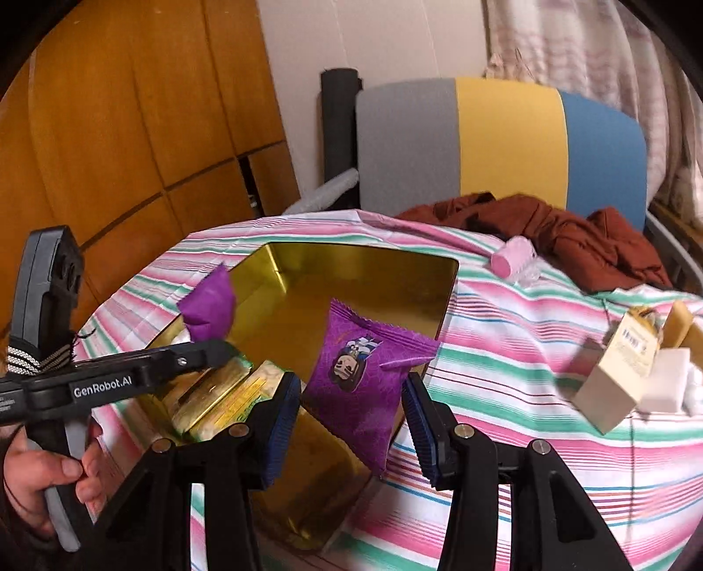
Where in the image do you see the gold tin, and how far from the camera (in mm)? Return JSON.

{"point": [396, 263], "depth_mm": 298}

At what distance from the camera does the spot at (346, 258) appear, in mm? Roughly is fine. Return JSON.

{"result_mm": 331}

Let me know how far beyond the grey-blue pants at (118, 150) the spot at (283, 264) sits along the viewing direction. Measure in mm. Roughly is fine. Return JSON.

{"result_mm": null}

